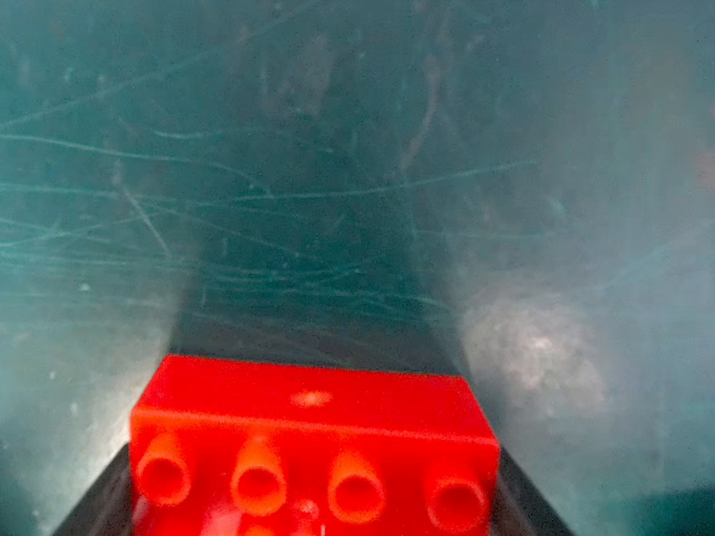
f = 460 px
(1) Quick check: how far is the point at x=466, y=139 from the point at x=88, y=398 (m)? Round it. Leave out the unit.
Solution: 0.10
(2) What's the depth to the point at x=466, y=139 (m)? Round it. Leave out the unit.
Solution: 0.09
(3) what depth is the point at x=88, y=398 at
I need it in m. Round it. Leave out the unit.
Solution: 0.10
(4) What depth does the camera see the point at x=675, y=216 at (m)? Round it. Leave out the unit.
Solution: 0.10
